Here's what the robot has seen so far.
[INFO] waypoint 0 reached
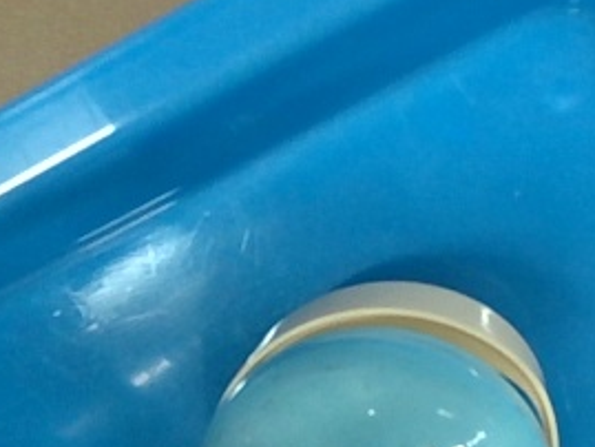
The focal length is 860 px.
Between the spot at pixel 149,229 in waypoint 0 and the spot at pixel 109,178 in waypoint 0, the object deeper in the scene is the spot at pixel 149,229 in waypoint 0.
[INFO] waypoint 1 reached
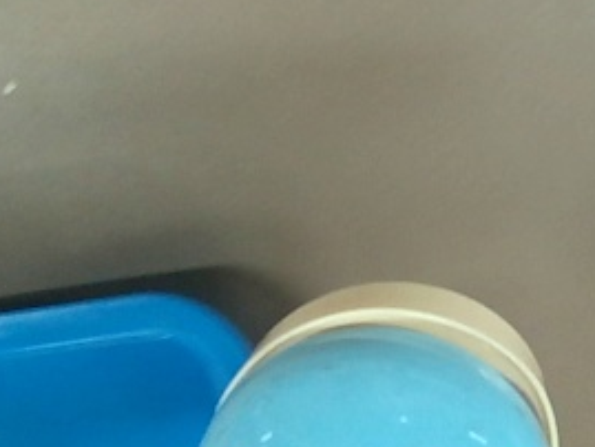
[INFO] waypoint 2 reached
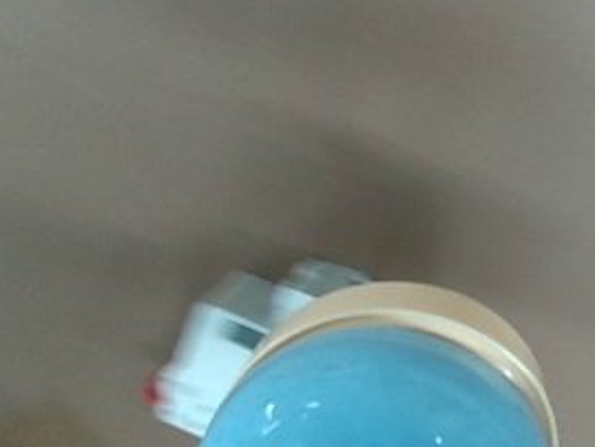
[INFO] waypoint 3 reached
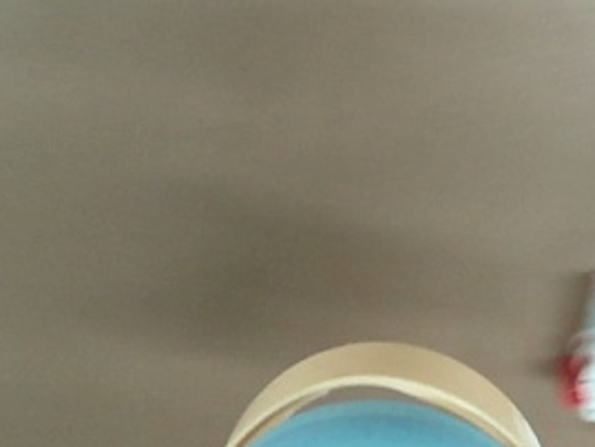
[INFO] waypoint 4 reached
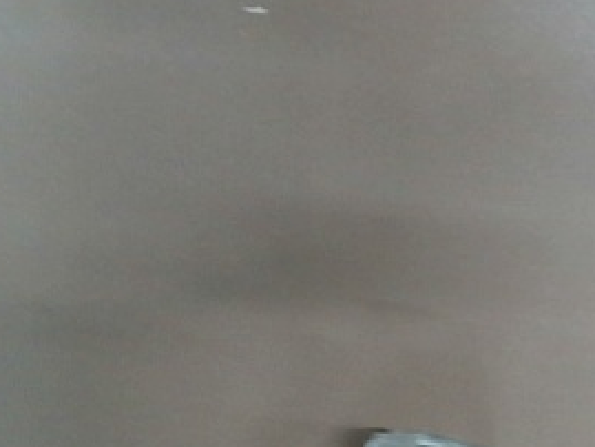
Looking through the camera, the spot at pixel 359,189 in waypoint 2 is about 28.8 centimetres away.
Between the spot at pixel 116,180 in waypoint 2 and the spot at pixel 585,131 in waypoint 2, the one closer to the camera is the spot at pixel 585,131 in waypoint 2.
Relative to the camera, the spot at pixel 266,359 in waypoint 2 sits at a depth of 13.7 centimetres.
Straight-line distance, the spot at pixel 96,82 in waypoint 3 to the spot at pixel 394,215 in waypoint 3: 11.9 centimetres.
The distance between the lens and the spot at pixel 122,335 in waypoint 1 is 29.3 centimetres.
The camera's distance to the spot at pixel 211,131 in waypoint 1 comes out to 30.8 centimetres.
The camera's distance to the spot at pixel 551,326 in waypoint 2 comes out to 28.1 centimetres.
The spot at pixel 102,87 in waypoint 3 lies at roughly 32.5 centimetres from the camera.
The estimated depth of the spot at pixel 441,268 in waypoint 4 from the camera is 28.6 centimetres.
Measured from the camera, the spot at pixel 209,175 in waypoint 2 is 30.1 centimetres away.
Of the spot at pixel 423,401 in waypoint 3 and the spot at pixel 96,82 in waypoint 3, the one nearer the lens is the spot at pixel 423,401 in waypoint 3.
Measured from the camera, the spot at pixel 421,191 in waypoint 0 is 15.5 centimetres away.
